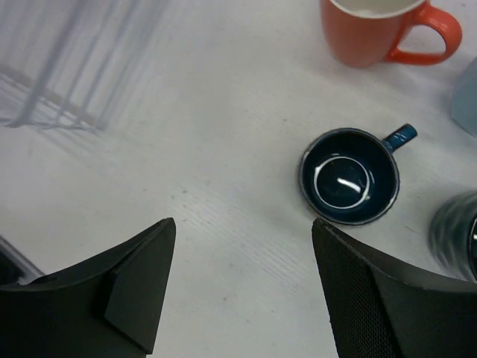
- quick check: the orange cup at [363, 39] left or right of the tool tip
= right
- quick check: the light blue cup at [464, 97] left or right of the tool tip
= right
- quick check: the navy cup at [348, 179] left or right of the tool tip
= right
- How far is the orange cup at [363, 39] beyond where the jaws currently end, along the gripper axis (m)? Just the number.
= 0.144
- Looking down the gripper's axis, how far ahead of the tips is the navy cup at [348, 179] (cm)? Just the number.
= 9.9
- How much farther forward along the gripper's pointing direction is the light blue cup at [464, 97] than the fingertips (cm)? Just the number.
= 11.6
